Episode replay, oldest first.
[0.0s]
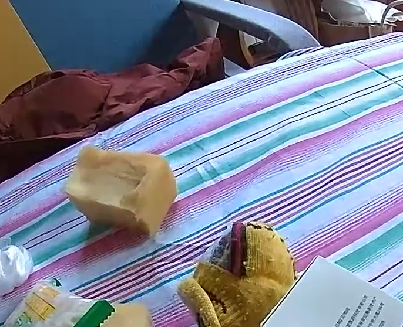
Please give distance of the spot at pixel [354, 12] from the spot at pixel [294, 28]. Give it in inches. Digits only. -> 16.2
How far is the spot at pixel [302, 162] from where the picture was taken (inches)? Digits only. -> 12.0
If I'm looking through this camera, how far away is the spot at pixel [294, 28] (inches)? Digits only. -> 23.1
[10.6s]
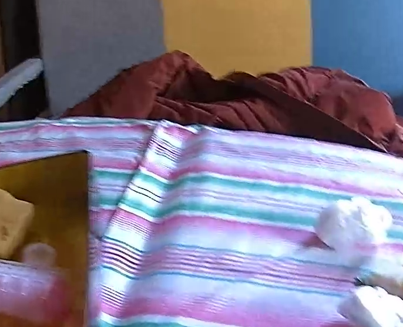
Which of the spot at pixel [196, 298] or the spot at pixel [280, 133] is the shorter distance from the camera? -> spot at pixel [196, 298]
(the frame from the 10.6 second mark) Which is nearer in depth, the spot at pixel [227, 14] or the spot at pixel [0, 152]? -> spot at pixel [0, 152]
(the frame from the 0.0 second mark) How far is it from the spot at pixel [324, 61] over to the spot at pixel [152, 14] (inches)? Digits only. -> 22.1
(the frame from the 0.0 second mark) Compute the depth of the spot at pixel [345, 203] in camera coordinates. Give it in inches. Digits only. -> 10.3
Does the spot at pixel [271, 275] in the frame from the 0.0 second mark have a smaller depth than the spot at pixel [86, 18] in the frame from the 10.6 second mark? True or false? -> true
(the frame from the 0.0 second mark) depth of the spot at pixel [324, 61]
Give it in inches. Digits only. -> 17.3
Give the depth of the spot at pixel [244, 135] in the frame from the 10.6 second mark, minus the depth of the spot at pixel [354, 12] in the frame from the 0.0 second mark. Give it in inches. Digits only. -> -15.1
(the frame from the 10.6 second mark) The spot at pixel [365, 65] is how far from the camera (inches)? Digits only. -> 34.6
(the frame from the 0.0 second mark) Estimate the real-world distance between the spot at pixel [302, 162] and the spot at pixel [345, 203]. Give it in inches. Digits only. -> 2.3
